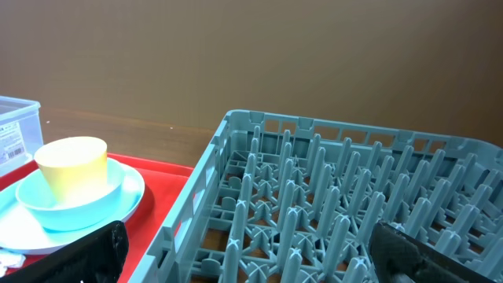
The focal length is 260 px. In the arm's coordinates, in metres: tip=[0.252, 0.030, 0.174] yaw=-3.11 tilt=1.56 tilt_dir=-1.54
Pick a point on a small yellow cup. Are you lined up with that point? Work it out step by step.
Small yellow cup: at (71, 158)
Spot straight below the gripper: below the image
Gap right in the image ≈ -0.210 m
Gap up in the image ≈ 0.196 m
Image right, in the arm's axes = (cos(yaw), sin(yaw)) = (cos(-3.11), sin(-3.11)) = (-1.000, -0.032)
Image up, in the arm's axes = (-sin(yaw), cos(yaw)) = (0.032, -1.000)
Move = gap right × image right + gap up × image up = -0.210 × (-1.000, -0.032) + 0.196 × (0.032, -1.000) = (0.216, -0.189) m
Goal = tip + move = (0.252, 0.030) + (0.216, -0.189) = (0.468, -0.159) m
Length of the move = √(0.216² + (-0.189)²) = 0.287 m
Lined up (within 0.02 m)? 0.287 ≥ 0.02, so no
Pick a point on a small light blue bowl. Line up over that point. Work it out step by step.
Small light blue bowl: at (58, 218)
Spot straight below the gripper: below the image
Gap right in the image ≈ -0.206 m
Gap up in the image ≈ 0.151 m
Image right, in the arm's axes = (cos(yaw), sin(yaw)) = (cos(-3.11), sin(-3.11)) = (-1.000, -0.032)
Image up, in the arm's axes = (-sin(yaw), cos(yaw)) = (0.032, -1.000)
Move = gap right × image right + gap up × image up = -0.206 × (-1.000, -0.032) + 0.151 × (0.032, -1.000) = (0.211, -0.144) m
Goal = tip + move = (0.252, 0.030) + (0.211, -0.144) = (0.463, -0.114) m
Length of the move = √(0.211² + (-0.144)²) = 0.255 m
Lined up to begin with (within 0.02 m)? 0.255 ≥ 0.02, so no
